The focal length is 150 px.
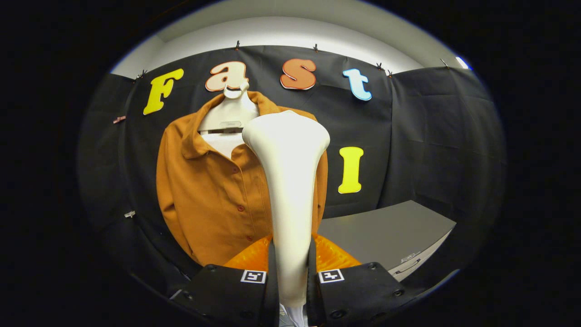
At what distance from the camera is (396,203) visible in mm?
882

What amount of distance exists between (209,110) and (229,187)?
216mm

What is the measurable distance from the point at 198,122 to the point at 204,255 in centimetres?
39.7

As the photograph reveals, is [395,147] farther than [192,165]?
Yes

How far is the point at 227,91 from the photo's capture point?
0.915 ft

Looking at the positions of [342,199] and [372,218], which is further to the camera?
[342,199]

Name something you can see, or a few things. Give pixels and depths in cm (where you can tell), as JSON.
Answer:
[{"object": "shirt", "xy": [213, 195], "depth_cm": 29.5}, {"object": "garment steamer", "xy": [288, 181], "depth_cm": 11.3}, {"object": "pale hanger", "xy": [229, 116]}, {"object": "grey cabinet", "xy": [385, 232], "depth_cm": 35.8}]

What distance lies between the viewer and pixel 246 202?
30.7cm

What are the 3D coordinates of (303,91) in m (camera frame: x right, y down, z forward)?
(0.052, -0.477, 0.695)

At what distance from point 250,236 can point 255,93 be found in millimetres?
398

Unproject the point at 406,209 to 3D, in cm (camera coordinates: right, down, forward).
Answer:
(46.3, 18.8, 46.0)

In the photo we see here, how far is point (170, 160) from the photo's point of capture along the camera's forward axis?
26.3 cm

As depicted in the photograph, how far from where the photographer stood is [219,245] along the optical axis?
0.305 metres

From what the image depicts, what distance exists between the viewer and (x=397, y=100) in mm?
791

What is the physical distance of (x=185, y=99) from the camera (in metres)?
0.544

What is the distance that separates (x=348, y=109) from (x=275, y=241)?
877 millimetres

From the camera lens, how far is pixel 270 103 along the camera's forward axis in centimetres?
30.0

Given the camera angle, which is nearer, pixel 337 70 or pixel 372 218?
pixel 372 218
